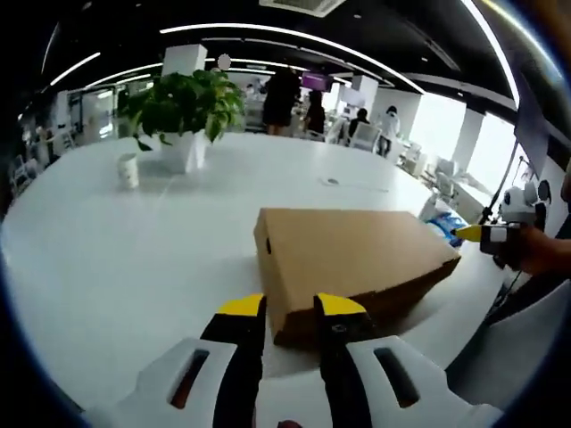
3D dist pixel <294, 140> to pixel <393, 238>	36.3 inches
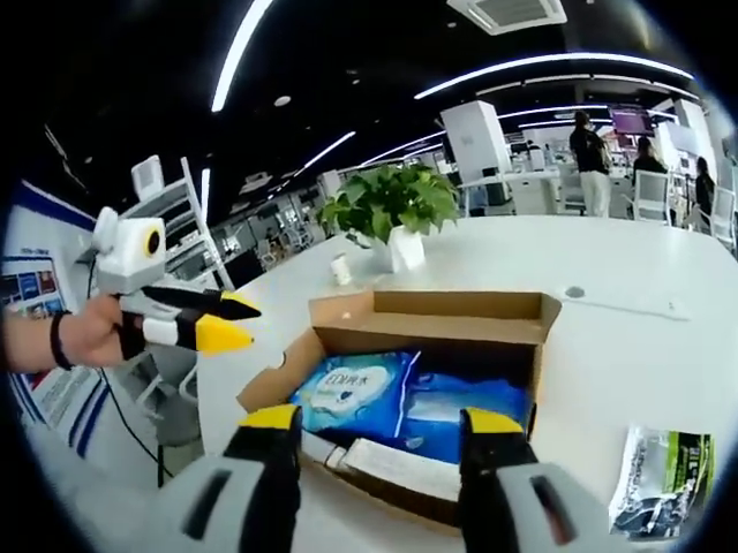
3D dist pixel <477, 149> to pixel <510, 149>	50.7 inches
